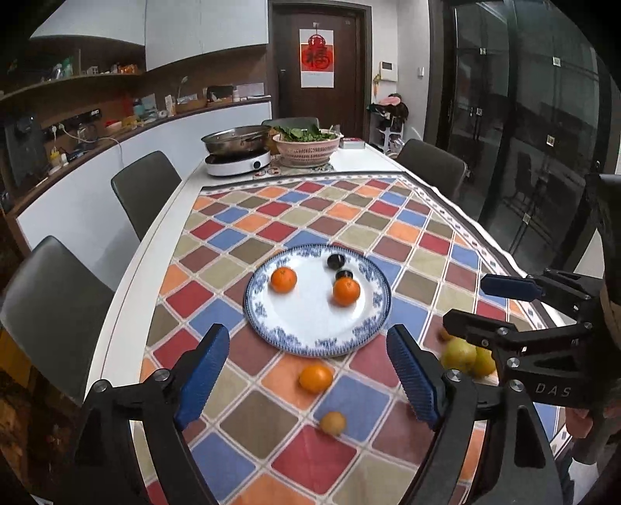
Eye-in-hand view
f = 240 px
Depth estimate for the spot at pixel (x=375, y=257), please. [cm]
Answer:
about 43.2 cm
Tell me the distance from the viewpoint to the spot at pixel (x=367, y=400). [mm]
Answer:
about 240 mm
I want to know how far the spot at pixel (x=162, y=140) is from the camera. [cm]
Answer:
about 138.0 cm
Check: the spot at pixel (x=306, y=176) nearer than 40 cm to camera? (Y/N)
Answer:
N
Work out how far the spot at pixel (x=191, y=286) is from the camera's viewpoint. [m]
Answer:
about 0.383 m
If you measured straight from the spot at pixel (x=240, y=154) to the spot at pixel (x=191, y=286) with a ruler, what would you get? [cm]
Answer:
about 55.3 cm
